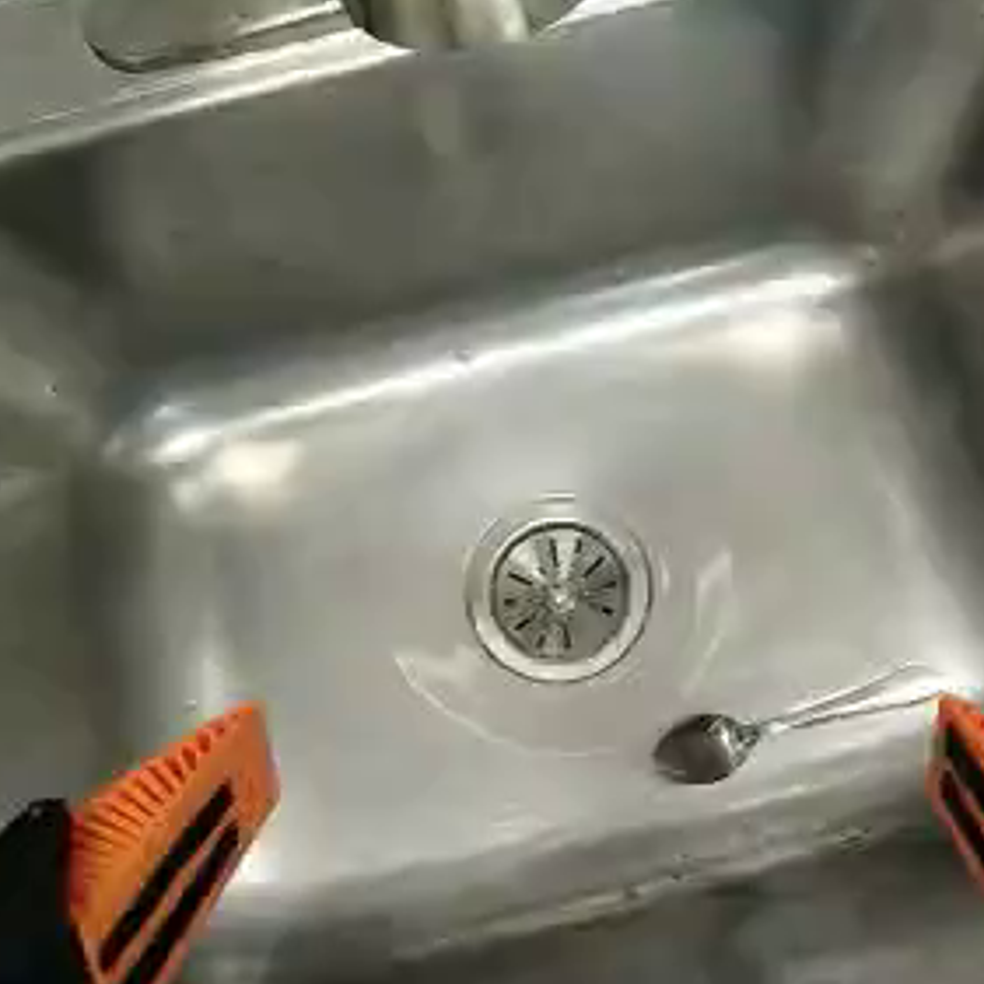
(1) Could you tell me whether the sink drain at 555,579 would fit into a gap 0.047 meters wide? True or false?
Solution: false
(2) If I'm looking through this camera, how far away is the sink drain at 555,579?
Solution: 51.1 centimeters
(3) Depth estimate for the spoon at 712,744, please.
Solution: 48.2 centimeters
